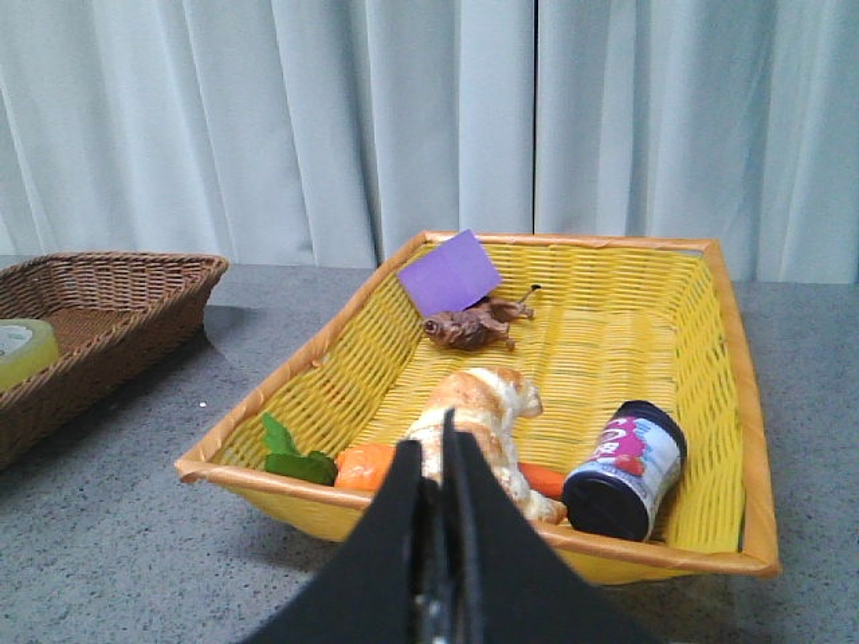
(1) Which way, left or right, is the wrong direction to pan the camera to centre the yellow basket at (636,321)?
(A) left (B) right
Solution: (A)
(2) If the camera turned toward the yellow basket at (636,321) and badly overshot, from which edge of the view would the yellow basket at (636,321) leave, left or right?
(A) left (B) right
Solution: (A)
